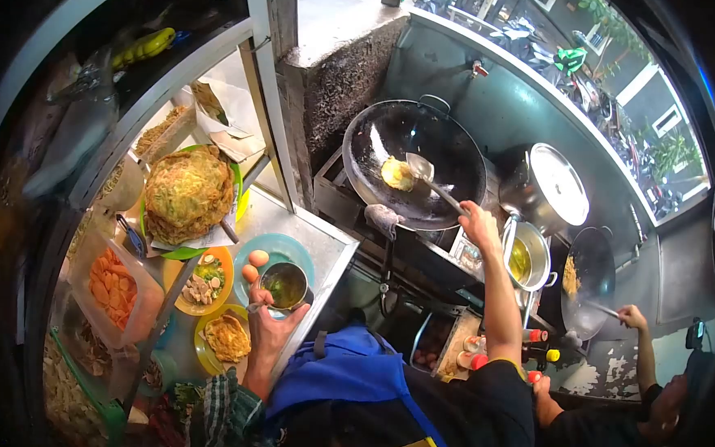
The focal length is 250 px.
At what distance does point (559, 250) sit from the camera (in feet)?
2.722

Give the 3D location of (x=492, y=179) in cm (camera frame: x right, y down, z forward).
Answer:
(54.0, -18.0, 88.4)

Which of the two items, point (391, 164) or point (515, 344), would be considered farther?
point (391, 164)

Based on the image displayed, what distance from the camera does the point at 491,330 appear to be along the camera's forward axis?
0.384 meters

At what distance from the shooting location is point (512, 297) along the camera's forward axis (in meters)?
0.386

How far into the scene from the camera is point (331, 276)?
662 millimetres

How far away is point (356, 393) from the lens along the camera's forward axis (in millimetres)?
258

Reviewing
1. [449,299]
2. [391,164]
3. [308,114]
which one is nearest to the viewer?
[308,114]

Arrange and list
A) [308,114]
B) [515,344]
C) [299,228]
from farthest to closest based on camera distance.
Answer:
[299,228], [308,114], [515,344]

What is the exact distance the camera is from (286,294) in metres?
0.488

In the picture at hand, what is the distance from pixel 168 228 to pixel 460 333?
0.795 meters

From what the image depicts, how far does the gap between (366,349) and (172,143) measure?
60.4 cm

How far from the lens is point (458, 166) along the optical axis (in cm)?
79.2

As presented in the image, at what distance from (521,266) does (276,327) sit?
30.84 inches

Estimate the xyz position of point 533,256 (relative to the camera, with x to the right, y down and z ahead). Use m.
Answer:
(0.599, 0.106, 0.689)

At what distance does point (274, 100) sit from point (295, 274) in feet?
1.154

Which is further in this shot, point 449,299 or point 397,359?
point 449,299

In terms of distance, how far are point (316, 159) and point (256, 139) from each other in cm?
35.9

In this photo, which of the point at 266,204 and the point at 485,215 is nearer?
the point at 485,215

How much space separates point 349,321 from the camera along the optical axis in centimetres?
137.5

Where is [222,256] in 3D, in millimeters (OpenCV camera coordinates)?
(-366, 87, 606)

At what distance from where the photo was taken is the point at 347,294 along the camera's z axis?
53.96 inches

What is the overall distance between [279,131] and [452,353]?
750mm
